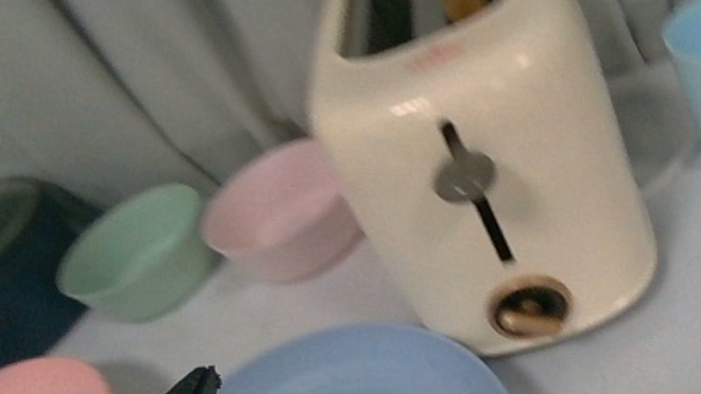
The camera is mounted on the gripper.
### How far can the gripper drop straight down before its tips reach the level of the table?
I'd estimate 21.2 centimeters.

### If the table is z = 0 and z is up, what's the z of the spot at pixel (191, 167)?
Its height is 4.0 centimeters.

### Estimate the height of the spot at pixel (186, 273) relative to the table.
It's 1.9 centimeters up.

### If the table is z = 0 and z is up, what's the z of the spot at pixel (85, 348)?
It's 0.0 centimeters up.

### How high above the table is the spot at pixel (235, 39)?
It's 13.1 centimeters up.

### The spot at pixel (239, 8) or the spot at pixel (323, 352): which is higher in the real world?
It's the spot at pixel (239, 8).

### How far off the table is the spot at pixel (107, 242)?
It's 3.3 centimeters up.

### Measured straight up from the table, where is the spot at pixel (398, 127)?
It's 15.1 centimeters up.

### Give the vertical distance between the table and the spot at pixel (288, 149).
It's 4.5 centimeters up.

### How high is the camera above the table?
It's 29.0 centimeters up.

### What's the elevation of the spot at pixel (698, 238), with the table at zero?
Its height is 0.0 centimeters.

